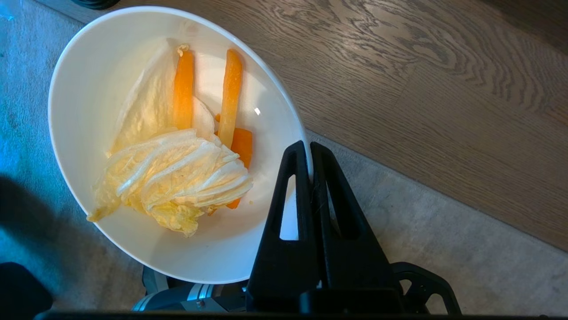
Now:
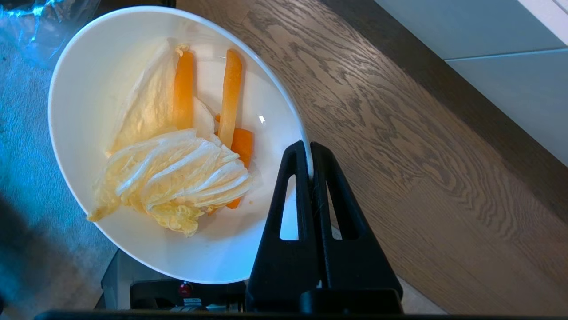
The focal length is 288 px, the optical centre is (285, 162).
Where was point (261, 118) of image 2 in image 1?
moved
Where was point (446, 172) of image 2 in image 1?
[441, 50]
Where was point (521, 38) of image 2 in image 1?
out of view
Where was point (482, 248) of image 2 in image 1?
[507, 129]
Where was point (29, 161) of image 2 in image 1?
[43, 149]
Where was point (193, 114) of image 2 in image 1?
moved
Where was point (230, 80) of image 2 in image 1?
moved
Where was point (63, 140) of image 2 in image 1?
moved
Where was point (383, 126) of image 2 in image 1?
[359, 17]
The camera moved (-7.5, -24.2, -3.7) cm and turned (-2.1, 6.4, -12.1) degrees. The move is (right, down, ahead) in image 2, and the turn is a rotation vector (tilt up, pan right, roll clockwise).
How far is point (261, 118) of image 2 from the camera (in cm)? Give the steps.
In image 1: it moved, so can't triangulate
Estimated depth ≈ 15.2 cm
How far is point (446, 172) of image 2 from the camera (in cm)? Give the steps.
In image 1: (441, 50)
Lens distortion: small
Without the rotation = (441, 50) rotated by (2.1, -6.4, 12.1) degrees = (423, 75)
Parallax in y = 75 - 172 = -97 px
Pixels from centre = 75 - 162 = -87 px
Depth = (focal length × move down - pixels from centre × move ahead) / parallax = (288 × (-24.2) - (-87) × (-3.7)) / (-97) = (-6969.6 - 321.9) / (-97) = -7291.5 / (-97) = 75.2 cm
